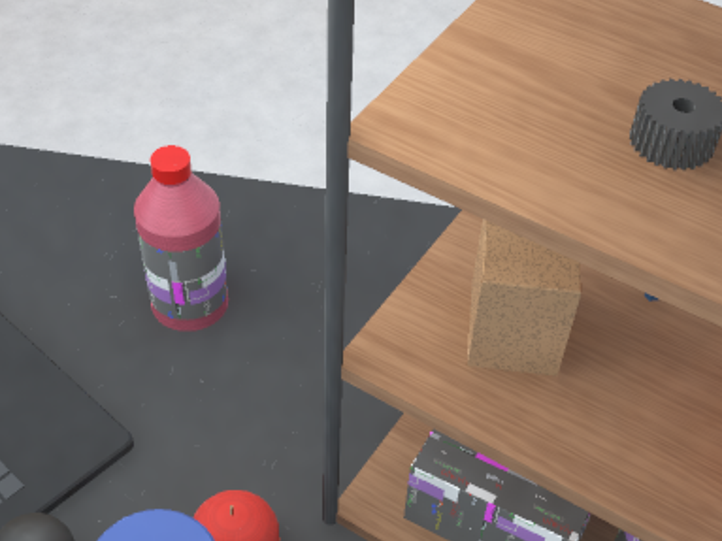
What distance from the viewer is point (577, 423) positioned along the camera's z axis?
614 mm

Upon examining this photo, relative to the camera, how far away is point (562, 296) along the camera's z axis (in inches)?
23.00

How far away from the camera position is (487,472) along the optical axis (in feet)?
2.337

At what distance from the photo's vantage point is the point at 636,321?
0.668 m

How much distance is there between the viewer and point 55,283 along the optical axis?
3.041ft

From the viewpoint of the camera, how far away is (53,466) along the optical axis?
786 millimetres

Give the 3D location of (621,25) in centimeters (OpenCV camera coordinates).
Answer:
(13.9, -13.1, 57.5)

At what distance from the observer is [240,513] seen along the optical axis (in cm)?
71.3

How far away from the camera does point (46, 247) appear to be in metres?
0.956
